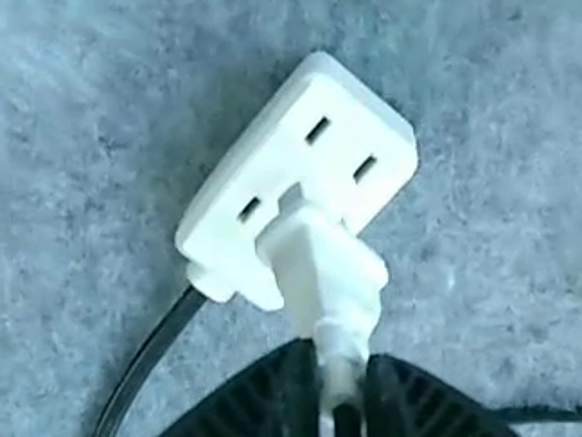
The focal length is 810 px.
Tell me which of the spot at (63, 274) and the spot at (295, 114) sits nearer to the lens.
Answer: The spot at (295, 114).
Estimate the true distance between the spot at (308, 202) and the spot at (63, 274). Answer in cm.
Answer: Roughly 6.4cm in a straight line.
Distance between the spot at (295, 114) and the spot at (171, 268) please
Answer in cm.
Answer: Estimated: 5.3cm.
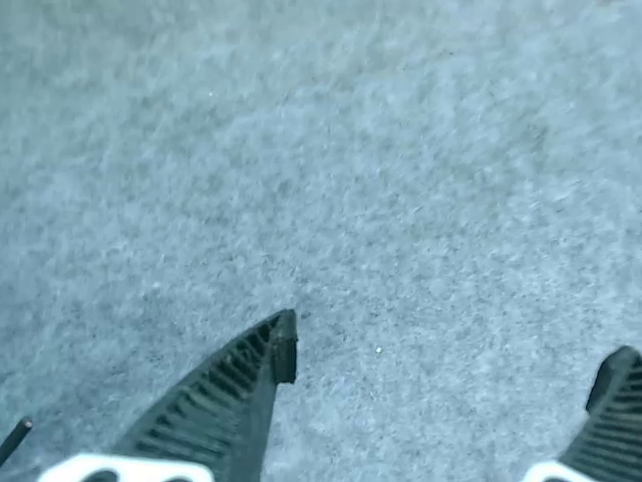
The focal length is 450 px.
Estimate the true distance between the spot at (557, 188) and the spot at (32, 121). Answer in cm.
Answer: Roughly 22.9cm in a straight line.
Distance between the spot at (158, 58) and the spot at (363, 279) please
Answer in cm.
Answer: Estimated: 13.3cm.
